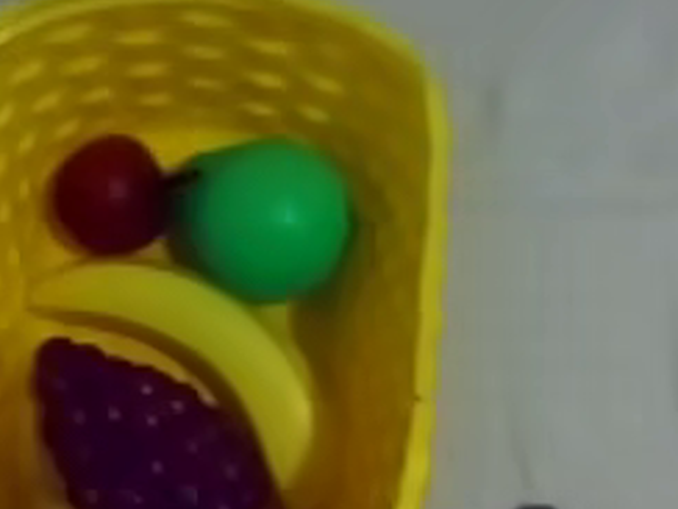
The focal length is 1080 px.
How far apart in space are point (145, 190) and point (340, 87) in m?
0.091

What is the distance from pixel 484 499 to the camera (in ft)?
1.465

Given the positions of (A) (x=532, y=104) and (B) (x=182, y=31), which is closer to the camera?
(B) (x=182, y=31)

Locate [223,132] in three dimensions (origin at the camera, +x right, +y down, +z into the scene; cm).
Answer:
(-4.9, -5.2, 45.9)

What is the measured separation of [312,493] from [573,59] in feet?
0.800

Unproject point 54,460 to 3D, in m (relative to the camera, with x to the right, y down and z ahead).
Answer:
(-0.110, 0.080, 0.401)

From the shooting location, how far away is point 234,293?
16.89 inches

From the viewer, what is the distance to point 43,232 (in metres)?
0.444

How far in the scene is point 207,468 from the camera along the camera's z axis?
15.35 inches

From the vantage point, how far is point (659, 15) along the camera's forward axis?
0.510 meters

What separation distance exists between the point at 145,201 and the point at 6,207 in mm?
58

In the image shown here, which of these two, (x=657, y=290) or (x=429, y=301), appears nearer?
(x=429, y=301)

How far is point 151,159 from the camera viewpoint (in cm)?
45.1

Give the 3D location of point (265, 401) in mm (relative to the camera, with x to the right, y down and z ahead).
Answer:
(-29, 57, 418)

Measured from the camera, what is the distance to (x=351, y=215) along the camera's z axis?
1.414 ft

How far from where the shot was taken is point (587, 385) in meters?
0.460

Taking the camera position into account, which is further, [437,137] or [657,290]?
[657,290]

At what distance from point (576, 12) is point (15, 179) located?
0.911ft

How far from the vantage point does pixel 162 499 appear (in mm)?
381

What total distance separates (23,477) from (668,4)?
1.226ft

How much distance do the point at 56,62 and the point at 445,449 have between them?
228 mm
